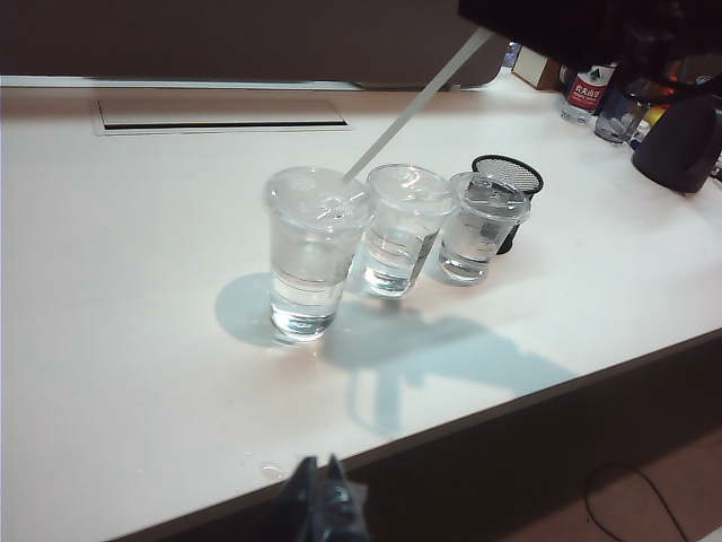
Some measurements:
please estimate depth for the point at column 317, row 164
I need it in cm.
76.0 cm

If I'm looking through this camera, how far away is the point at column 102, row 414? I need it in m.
0.401 m

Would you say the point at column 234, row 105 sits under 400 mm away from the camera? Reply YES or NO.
NO

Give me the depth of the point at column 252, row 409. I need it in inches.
17.0 in

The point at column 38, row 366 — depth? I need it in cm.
42.1 cm

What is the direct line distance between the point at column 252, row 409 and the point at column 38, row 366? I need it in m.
0.176 m

